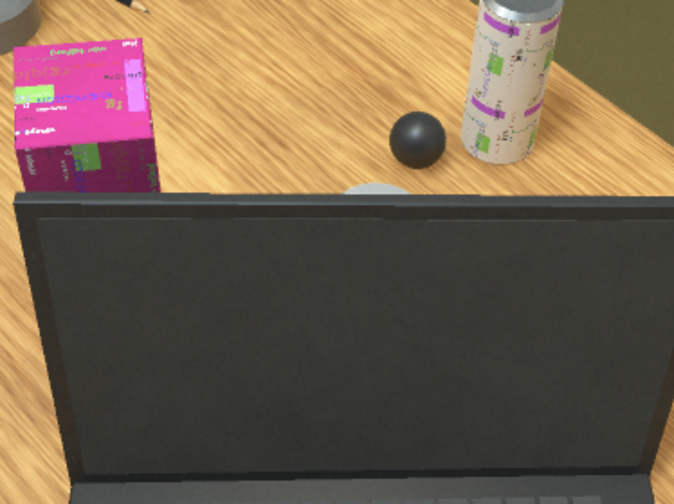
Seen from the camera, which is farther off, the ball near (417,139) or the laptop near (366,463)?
the ball

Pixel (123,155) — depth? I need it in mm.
~609mm

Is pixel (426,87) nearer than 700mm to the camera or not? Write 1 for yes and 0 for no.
0

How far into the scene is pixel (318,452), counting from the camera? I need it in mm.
~679mm

